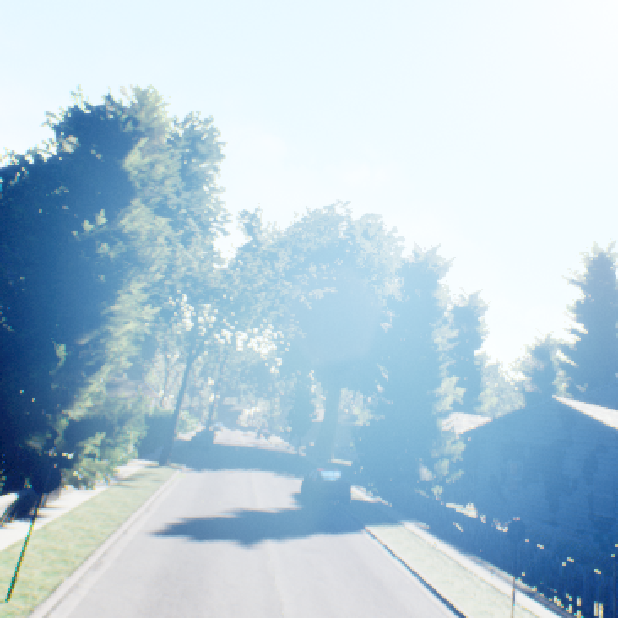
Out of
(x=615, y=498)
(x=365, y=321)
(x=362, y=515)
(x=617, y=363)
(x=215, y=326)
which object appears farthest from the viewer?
(x=365, y=321)

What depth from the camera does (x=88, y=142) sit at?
74.1ft

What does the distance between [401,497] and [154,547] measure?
17.6 meters

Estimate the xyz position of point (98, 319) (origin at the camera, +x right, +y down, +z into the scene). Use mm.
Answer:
(-7324, 246, 21235)

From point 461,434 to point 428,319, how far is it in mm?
7158

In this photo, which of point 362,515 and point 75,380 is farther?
point 362,515

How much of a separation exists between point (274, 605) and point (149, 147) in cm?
1815

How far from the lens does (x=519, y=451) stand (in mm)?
26801

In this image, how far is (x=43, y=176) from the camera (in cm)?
2216

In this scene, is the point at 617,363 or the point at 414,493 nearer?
the point at 414,493

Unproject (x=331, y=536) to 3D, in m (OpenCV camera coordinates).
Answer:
(1.09, 8.50, 21.86)

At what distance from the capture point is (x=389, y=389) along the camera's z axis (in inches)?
1289

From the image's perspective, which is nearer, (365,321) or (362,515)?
(362,515)

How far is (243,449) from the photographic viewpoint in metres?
65.9

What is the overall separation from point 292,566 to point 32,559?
21.2ft

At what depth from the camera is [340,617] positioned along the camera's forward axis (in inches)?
506

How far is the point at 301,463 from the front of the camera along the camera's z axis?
56.3 meters

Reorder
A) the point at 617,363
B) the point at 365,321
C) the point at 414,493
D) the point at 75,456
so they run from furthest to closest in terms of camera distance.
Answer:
the point at 365,321 > the point at 617,363 > the point at 414,493 > the point at 75,456

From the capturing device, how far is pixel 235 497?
28.8m

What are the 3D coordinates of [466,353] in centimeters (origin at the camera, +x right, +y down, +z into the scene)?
(1809, 501, 6005)

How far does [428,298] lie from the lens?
34.1 m

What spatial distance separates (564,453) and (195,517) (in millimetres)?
16066

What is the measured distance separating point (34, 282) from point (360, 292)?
4486 cm
